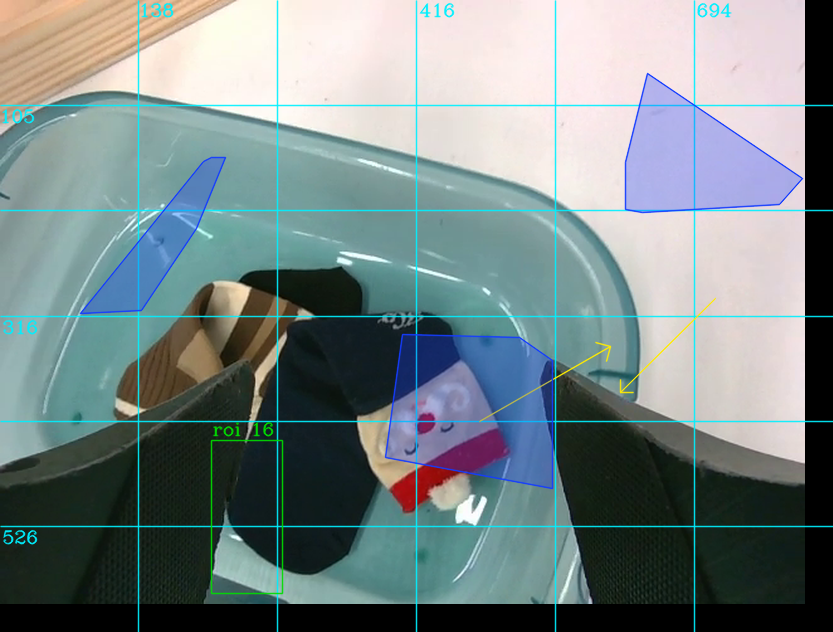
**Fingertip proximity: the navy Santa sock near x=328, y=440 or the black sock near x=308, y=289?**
the navy Santa sock

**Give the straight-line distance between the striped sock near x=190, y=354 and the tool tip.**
6.5 inches

